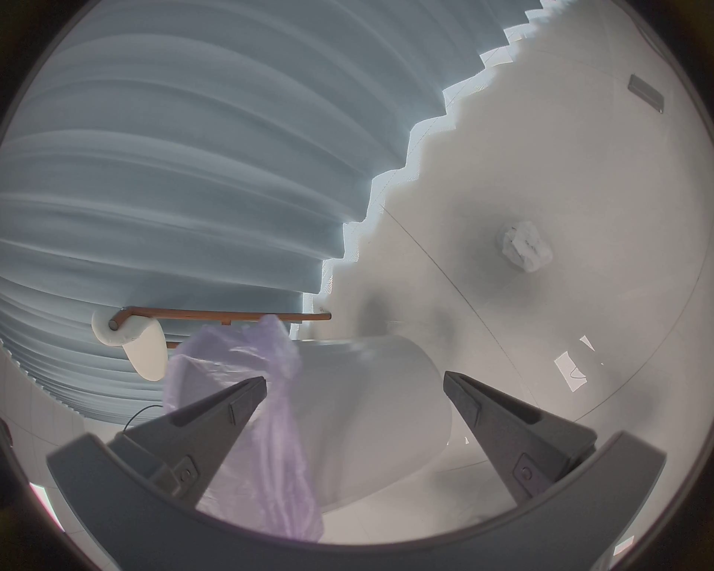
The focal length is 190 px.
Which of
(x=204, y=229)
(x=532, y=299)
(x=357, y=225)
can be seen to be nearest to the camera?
(x=532, y=299)

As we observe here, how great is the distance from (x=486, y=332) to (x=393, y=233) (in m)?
0.367

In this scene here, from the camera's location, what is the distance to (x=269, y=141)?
363 millimetres

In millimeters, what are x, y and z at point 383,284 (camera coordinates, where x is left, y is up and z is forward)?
(-79, 3, 572)

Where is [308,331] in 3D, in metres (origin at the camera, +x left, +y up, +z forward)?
(0.229, -0.222, 0.886)

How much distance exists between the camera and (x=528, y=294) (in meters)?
0.291

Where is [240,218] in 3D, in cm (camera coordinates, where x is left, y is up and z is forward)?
(30.7, 17.8, 44.8)

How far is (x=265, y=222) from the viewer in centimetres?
49.2

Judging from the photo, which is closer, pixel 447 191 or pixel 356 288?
pixel 447 191

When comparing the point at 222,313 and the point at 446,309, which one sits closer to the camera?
the point at 446,309

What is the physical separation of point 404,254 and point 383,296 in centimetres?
13.6

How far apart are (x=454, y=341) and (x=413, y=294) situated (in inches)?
6.22

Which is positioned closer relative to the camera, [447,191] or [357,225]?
[447,191]

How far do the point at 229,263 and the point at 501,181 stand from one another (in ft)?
2.607

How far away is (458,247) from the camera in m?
0.416

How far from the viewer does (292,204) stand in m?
0.542

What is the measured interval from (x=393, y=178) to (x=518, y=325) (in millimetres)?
547

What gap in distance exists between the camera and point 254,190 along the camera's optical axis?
46.4 cm

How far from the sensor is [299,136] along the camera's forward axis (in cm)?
40.0

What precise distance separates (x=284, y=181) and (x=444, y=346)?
0.559 meters

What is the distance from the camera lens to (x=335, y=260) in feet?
2.534

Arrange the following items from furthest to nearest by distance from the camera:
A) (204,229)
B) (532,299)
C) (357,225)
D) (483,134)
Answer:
(357,225), (204,229), (483,134), (532,299)

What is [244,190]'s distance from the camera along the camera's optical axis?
44.8 centimetres
